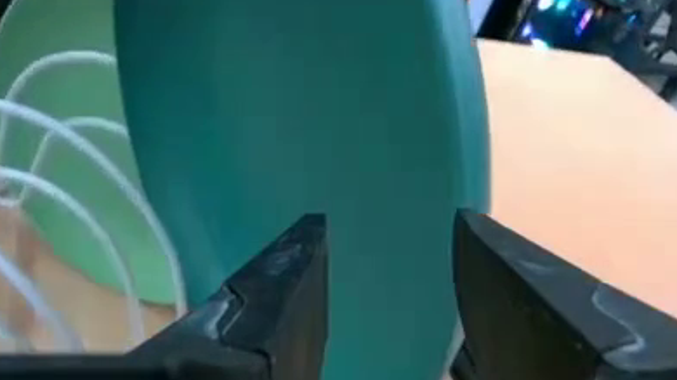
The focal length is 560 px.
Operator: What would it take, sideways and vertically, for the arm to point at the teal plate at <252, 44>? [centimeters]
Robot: 4.0 cm left and 1.6 cm up
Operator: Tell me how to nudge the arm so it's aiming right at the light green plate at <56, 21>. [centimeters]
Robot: 19.8 cm left and 0.0 cm up
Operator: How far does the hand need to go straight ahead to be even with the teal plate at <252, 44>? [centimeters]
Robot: About 12.3 cm
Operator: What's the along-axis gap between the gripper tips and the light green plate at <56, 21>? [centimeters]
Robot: About 29.6 cm
